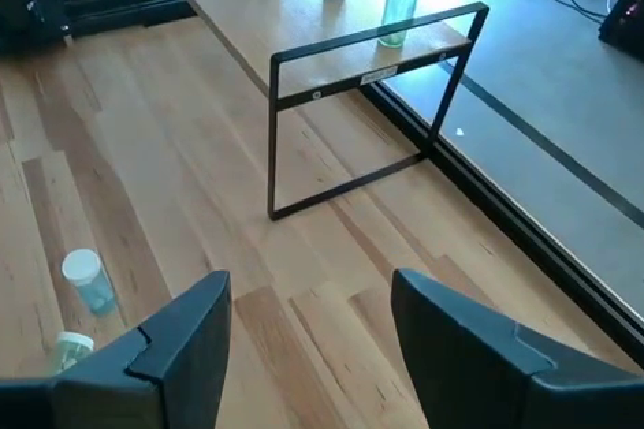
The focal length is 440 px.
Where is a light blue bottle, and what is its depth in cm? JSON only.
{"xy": [84, 272], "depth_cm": 32.5}
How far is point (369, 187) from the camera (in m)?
0.474
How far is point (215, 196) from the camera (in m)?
0.456
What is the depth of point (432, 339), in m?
0.085
